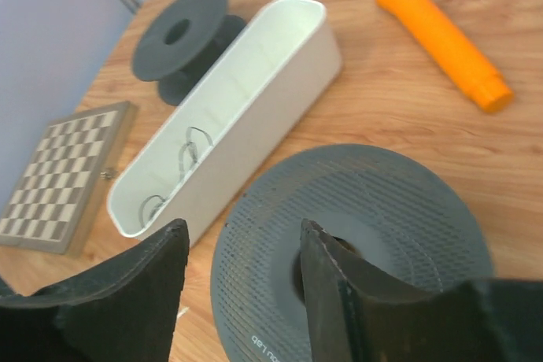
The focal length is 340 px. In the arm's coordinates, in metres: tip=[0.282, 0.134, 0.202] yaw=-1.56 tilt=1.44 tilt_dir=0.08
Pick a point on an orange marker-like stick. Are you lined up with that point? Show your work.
Orange marker-like stick: at (447, 46)
Going straight down, the gripper lands at: (354, 307)
Offset right in the picture ~ 0.135 m
Offset up in the picture ~ 0.222 m
Picture right, in the arm's axes = (cos(yaw), sin(yaw)) = (cos(-1.56), sin(-1.56)) = (0.011, -1.000)
Picture up, in the arm's axes = (-sin(yaw), cos(yaw)) = (1.000, 0.011)
Move = offset right * picture right + offset up * picture up = 0.135 * (0.011, -1.000) + 0.222 * (1.000, 0.011) = (0.223, -0.133) m
Target = tip + move = (0.282, 0.134) + (0.223, -0.133) = (0.505, 0.001) m
Length of the move = sqrt(0.223**2 + (-0.133)**2) = 0.260 m
Lined up (within 0.02 m)? 0.260 >= 0.02, so no
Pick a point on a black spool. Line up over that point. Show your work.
Black spool: at (381, 212)
Going straight down, the gripper lands at: (354, 307)
Offset right in the picture ~ 0.047 m
Offset up in the picture ~ 0.042 m
Picture right, in the arm's axes = (cos(yaw), sin(yaw)) = (cos(-1.56), sin(-1.56)) = (0.011, -1.000)
Picture up, in the arm's axes = (-sin(yaw), cos(yaw)) = (1.000, 0.011)
Move = offset right * picture right + offset up * picture up = 0.047 * (0.011, -1.000) + 0.042 * (1.000, 0.011) = (0.043, -0.047) m
Target = tip + move = (0.282, 0.134) + (0.043, -0.047) = (0.325, 0.087) m
Length of the move = sqrt(0.043**2 + (-0.047)**2) = 0.064 m
Lined up before moving (within 0.02 m)? 0.064 >= 0.02, so no
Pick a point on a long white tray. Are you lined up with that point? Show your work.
Long white tray: at (278, 75)
Going straight down, the gripper lands at: (354, 307)
Offset right in the picture ~ -0.024 m
Offset up in the picture ~ 0.223 m
Picture right, in the arm's axes = (cos(yaw), sin(yaw)) = (cos(-1.56), sin(-1.56)) = (0.011, -1.000)
Picture up, in the arm's axes = (-sin(yaw), cos(yaw)) = (1.000, 0.011)
Move = offset right * picture right + offset up * picture up = -0.024 * (0.011, -1.000) + 0.223 * (1.000, 0.011) = (0.223, 0.026) m
Target = tip + move = (0.282, 0.134) + (0.223, 0.026) = (0.505, 0.160) m
Length of the move = sqrt(0.223**2 + 0.026**2) = 0.225 m
Lined up (within 0.02 m)? 0.225 >= 0.02, so no
